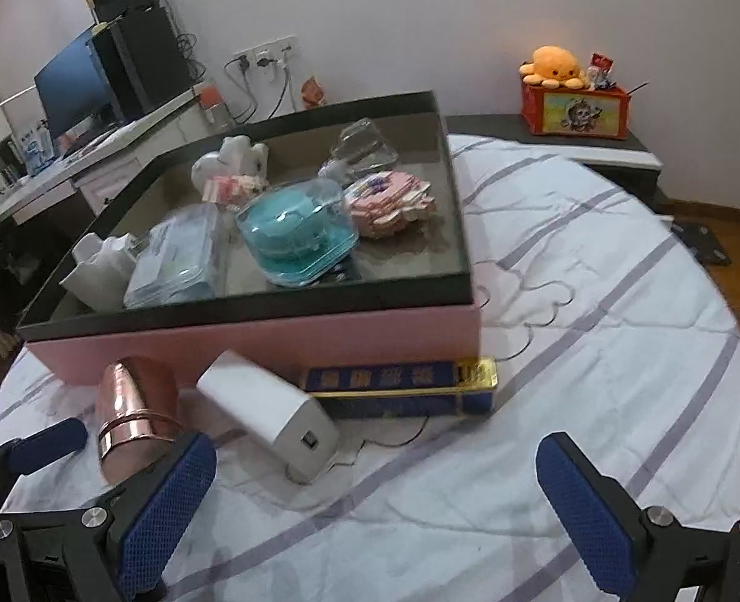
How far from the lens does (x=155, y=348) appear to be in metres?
0.16

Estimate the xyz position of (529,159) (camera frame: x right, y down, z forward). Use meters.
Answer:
(0.128, -0.117, 0.279)

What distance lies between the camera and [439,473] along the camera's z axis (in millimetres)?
131

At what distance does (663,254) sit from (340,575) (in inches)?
9.36

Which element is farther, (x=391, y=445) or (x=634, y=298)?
(x=634, y=298)

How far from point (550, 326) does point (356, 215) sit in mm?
122

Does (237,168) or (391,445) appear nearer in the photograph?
(391,445)

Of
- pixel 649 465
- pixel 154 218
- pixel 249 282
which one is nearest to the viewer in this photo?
pixel 649 465

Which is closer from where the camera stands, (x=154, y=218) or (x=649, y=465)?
(x=649, y=465)

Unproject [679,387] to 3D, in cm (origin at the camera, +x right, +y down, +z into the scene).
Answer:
(13.8, 3.5, 12.6)

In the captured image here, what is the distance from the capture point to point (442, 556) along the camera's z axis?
0.356 ft

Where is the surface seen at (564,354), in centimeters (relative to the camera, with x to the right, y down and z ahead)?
(8.7, 2.3, 15.5)

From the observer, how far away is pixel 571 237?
0.21 meters

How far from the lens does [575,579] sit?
9.0 centimetres

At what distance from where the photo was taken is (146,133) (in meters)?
0.94

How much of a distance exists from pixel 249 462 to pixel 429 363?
0.291ft

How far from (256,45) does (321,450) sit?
1.43m

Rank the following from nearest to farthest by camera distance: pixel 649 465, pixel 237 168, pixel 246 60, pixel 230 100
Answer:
pixel 649 465
pixel 237 168
pixel 246 60
pixel 230 100

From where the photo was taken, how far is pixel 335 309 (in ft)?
0.45

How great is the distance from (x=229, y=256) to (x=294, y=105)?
4.077 feet

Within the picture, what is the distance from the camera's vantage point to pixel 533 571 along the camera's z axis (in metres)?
0.10

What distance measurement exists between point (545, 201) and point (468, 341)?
0.492 feet

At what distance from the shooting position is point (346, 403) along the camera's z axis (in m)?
0.15
